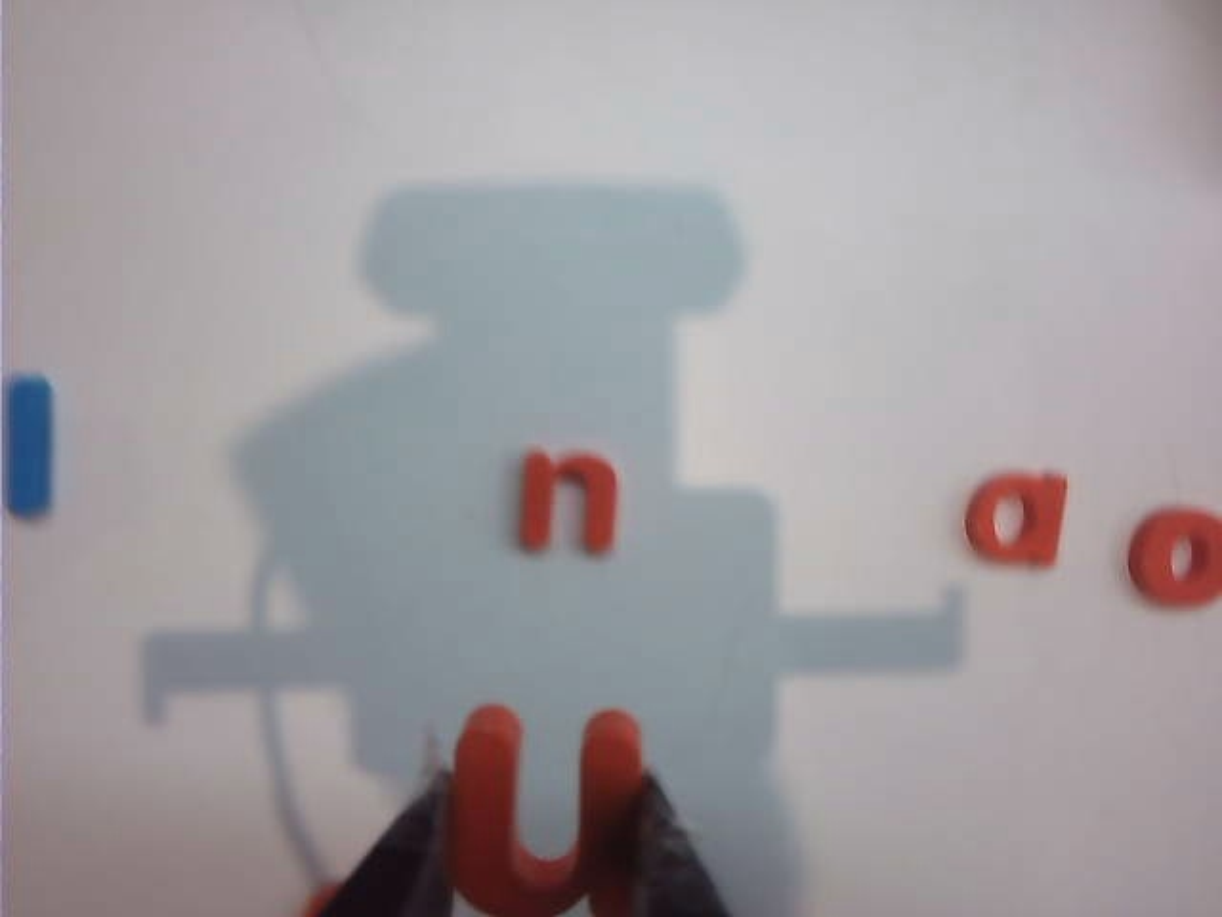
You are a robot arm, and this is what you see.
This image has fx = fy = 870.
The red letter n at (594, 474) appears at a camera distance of 7.8 inches.
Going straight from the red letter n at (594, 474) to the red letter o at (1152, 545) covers 5.3 inches.
